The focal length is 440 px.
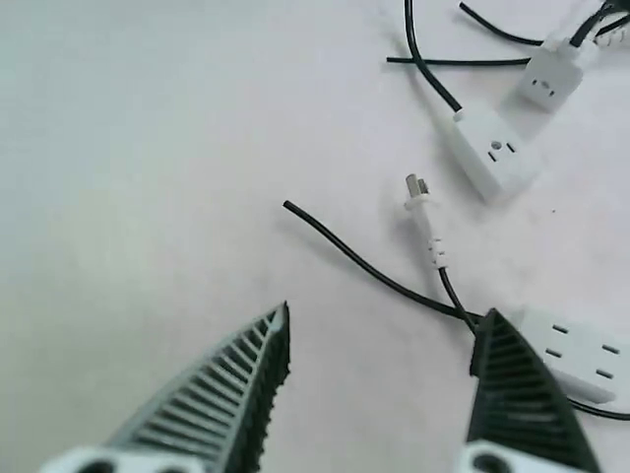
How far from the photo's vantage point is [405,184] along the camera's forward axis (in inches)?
10.39

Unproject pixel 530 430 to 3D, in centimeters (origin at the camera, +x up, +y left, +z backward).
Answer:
(-3.6, -4.0, -8.3)

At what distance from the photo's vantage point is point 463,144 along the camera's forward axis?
252mm

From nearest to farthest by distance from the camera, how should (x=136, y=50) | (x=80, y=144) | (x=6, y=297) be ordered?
1. (x=6, y=297)
2. (x=80, y=144)
3. (x=136, y=50)

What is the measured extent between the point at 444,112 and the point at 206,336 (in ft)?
0.645

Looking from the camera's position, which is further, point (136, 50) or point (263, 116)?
point (136, 50)

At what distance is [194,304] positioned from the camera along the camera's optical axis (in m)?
0.244

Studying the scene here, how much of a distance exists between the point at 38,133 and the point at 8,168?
0.098ft

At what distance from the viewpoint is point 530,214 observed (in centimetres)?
25.1

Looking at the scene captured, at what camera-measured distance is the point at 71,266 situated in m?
0.259

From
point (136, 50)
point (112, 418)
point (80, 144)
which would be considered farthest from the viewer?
point (136, 50)

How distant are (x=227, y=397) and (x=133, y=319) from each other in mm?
174

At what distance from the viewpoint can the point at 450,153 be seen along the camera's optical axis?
27.0cm

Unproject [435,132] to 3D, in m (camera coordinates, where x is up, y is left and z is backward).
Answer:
(0.064, -0.074, -0.277)

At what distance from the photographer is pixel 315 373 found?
0.226 m

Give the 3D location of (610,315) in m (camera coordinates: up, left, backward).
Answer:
(-0.040, -0.149, -0.226)

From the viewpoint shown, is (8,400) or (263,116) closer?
(8,400)

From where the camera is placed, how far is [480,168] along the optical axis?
9.63 inches

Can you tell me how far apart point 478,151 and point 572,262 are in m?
0.077

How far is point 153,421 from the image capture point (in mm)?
83

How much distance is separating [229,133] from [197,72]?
0.059m

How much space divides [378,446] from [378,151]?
0.165 m

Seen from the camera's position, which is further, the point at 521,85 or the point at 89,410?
the point at 521,85
